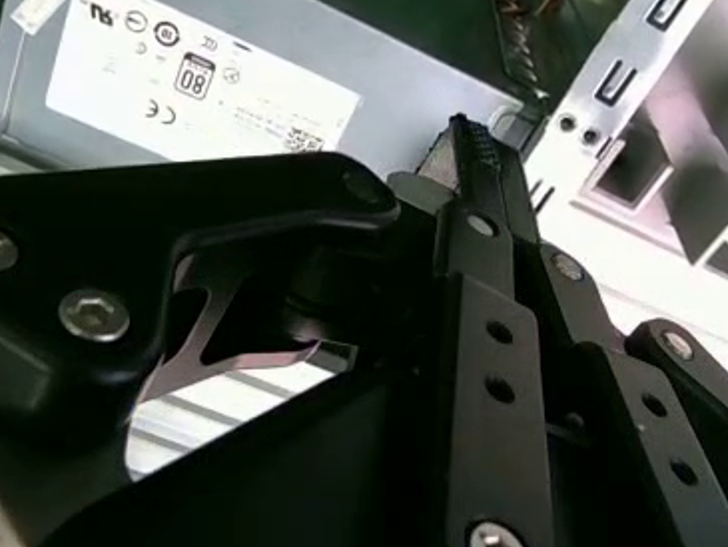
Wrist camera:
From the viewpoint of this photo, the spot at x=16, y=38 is 21.0 cm away.
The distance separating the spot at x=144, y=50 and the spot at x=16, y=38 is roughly 3.4 cm.
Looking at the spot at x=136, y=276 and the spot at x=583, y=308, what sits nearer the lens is the spot at x=136, y=276.
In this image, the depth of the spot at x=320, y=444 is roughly 8.0 cm.
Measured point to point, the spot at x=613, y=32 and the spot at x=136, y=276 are 14.0 cm apart.
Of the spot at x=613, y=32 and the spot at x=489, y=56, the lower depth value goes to the spot at x=613, y=32.
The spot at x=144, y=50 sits 20.9 cm from the camera.
